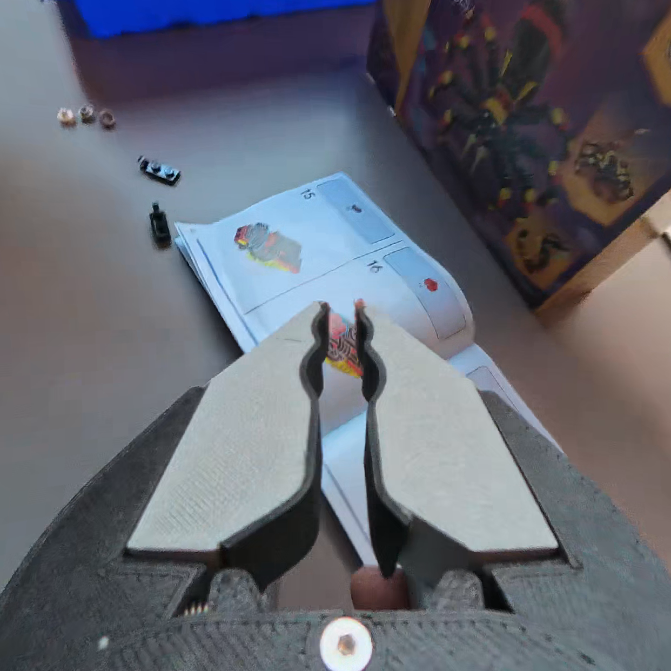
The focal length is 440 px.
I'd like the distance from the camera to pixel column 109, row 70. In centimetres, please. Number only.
27.5
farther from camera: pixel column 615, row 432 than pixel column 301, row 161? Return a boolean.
false
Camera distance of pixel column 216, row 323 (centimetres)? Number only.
21.2
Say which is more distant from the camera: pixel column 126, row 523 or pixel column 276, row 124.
pixel column 276, row 124
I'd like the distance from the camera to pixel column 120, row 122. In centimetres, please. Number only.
25.9
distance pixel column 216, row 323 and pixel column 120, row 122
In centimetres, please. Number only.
14.2
